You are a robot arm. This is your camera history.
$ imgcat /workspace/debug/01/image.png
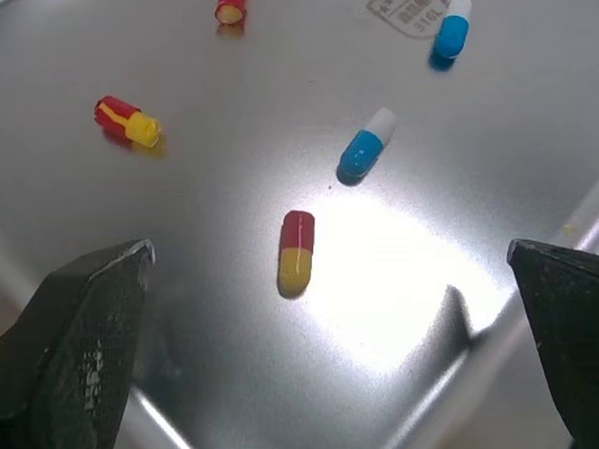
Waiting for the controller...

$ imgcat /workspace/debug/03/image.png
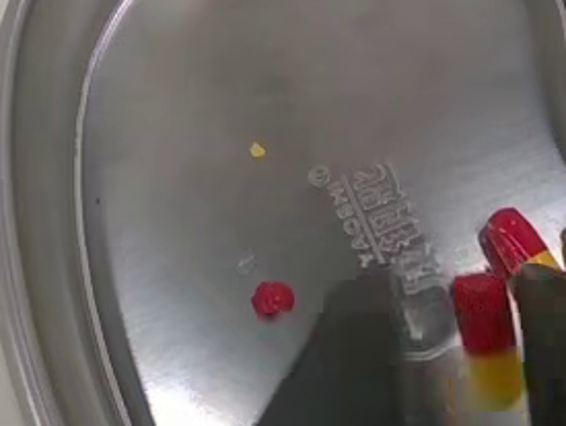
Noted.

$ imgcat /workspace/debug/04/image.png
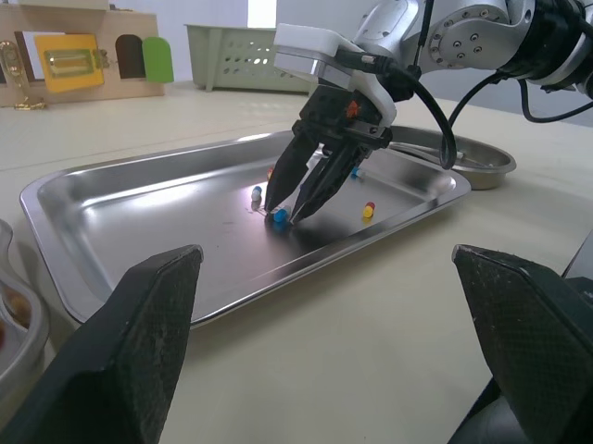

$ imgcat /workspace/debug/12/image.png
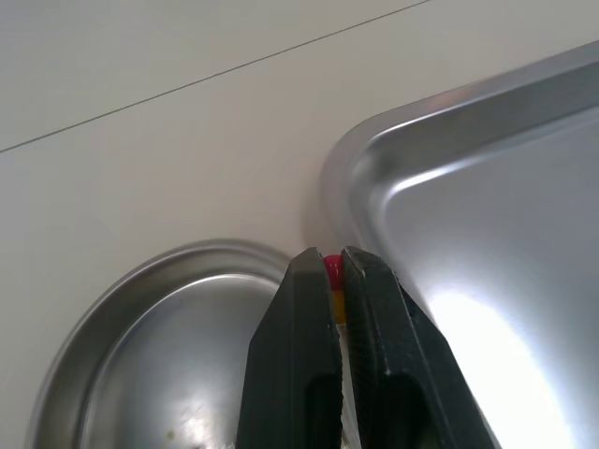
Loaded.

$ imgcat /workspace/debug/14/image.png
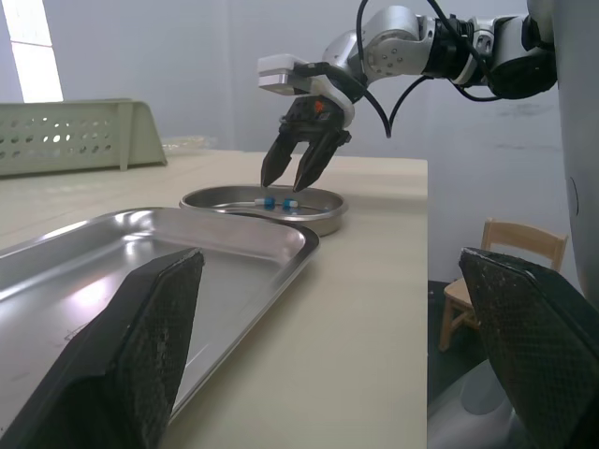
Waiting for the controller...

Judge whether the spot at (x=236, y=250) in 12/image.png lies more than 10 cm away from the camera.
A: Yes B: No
A
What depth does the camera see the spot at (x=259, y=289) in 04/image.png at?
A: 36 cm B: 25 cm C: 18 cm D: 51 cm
C
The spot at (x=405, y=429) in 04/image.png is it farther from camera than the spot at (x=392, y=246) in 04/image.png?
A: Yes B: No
B
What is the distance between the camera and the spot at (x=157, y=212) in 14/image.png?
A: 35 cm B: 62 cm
A
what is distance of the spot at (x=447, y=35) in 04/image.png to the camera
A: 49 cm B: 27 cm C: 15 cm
B
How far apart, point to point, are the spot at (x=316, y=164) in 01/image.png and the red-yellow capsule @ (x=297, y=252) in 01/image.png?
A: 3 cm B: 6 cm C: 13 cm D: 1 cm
A
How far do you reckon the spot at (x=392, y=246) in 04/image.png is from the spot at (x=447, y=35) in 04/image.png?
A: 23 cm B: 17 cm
B
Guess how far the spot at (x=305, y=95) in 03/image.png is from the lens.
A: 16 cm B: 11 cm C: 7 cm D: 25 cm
A
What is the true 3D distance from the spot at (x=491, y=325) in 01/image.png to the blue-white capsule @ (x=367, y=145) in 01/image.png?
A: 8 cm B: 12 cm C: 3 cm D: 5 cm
D
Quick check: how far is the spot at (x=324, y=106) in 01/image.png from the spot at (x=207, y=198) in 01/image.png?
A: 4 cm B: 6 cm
A
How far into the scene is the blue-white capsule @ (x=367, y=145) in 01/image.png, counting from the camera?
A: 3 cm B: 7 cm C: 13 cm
C
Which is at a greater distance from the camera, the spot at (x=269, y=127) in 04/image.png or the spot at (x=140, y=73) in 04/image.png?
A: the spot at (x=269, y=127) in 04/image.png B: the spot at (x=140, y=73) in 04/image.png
B
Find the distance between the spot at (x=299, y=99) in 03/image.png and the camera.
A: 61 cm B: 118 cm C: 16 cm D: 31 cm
C
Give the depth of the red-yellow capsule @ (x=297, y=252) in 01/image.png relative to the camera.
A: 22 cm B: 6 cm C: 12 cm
C
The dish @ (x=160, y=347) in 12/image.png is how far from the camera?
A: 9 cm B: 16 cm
B
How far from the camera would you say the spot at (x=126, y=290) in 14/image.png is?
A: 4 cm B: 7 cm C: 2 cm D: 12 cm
B
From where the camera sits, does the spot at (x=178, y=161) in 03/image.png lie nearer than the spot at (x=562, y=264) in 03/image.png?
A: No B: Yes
A
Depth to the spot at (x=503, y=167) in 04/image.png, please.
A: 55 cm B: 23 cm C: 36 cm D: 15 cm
C
